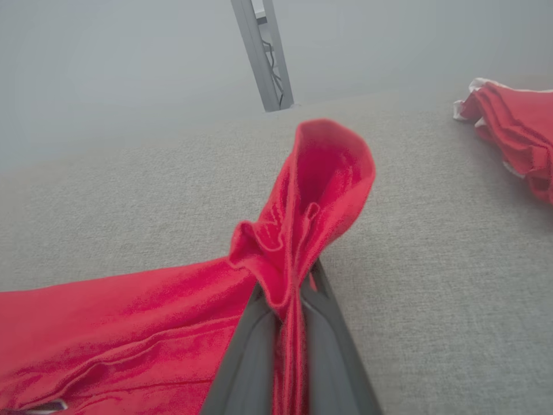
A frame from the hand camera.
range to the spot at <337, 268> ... 0.18 m.
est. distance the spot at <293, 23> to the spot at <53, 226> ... 0.53 m.
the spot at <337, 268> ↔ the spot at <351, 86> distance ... 0.55 m.
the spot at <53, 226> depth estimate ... 0.30 m.
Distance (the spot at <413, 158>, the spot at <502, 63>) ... 0.52 m.
